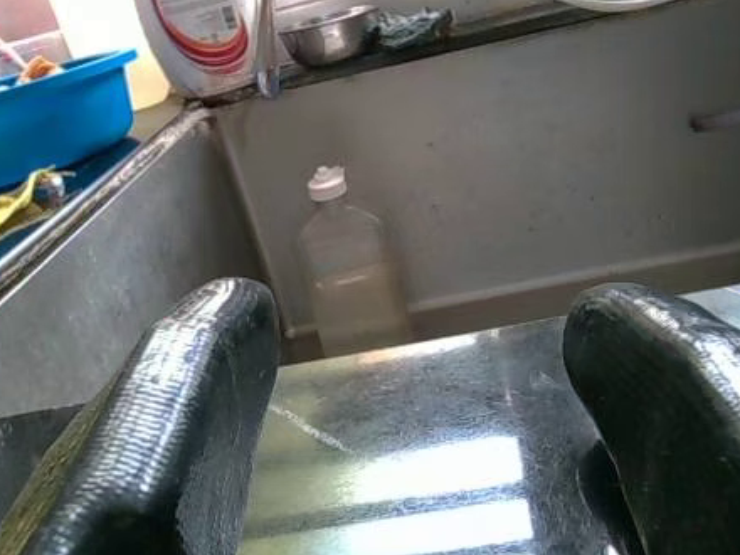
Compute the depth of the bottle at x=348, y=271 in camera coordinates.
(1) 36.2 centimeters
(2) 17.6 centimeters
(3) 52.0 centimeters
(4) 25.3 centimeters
3
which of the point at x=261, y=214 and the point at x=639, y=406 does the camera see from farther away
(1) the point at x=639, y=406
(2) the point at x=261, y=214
2
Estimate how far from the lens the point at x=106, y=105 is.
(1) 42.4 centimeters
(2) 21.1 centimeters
1
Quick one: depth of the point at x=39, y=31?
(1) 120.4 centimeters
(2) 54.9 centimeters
2
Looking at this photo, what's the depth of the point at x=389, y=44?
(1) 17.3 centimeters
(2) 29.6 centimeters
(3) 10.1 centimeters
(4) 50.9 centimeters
4
